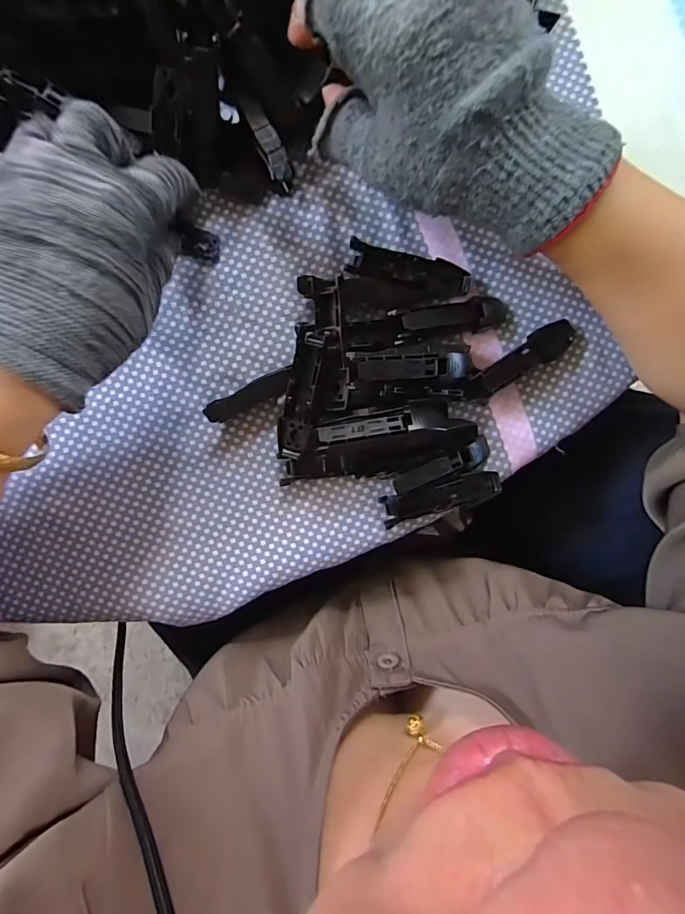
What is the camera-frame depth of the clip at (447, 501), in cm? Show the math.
Opposite edges: (386, 512), (500, 482)
Real size across the line of sight ≈ 6.8 cm
Size in pixels = √((500 − 386)² + (512 − 482)²) = 118 px
Focal length ≈ 450 px
Distance = focal length × real size / size in pixels = 450 × 6.8 / 118 = 25.9 cm
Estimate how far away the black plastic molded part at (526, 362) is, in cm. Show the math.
Opposite edges: (463, 391), (574, 329)
Real size across the line of sight ≈ 7.2 cm
Size in pixels = √((574 − 463)² + (391 − 329)²) = 127 px
Distance = focal length × real size / size in pixels = 450 × 7.2 / 127 = 25.5 cm
